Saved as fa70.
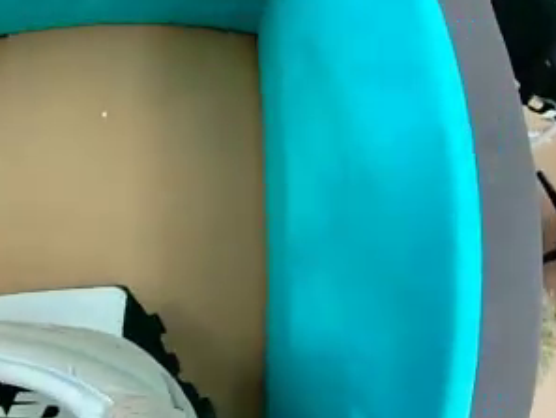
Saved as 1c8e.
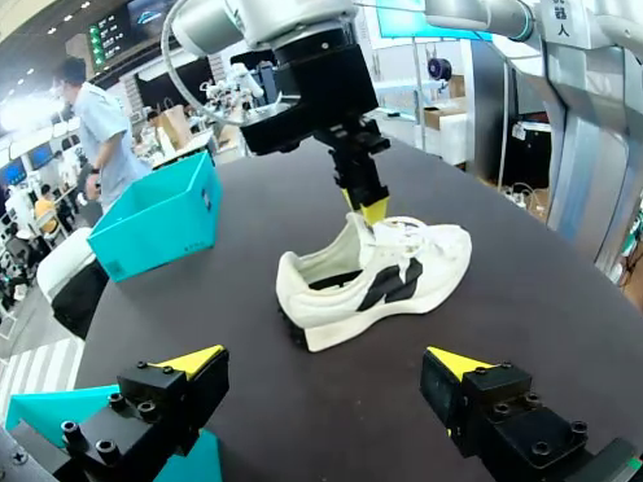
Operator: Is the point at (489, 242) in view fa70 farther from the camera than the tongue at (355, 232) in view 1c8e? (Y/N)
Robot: N
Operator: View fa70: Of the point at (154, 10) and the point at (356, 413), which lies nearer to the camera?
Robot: The point at (356, 413)
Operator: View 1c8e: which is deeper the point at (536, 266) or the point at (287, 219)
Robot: The point at (287, 219)
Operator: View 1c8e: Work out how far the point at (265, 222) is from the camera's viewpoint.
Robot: 61.5cm
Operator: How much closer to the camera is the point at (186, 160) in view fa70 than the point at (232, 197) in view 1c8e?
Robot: 57.8cm
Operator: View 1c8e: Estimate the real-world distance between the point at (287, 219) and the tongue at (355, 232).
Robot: 31.1cm
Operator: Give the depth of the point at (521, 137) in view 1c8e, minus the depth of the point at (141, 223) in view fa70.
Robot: 140.5cm
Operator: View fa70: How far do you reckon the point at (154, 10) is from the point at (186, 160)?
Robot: 8.8cm
